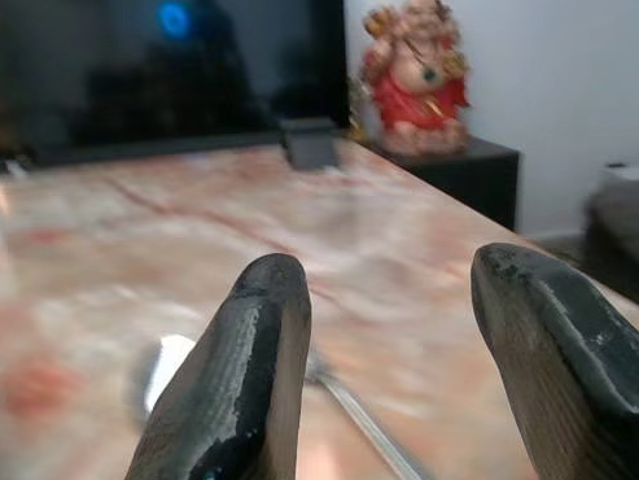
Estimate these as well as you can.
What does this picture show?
Two dark gripper fingers reach over a marbled tabletop with a metal utensil on it, with a black screen and a colourful figurine in the background.
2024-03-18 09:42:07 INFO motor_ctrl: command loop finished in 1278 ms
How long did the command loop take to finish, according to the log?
1278 ms
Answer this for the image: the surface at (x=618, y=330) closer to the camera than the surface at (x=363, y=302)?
Yes
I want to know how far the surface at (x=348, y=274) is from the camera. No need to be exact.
39 cm
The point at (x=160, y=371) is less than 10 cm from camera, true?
No
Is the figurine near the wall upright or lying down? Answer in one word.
Upright
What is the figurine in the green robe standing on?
Its robe is red; it's on a black stand.
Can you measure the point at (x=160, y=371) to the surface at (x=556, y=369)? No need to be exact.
22 cm
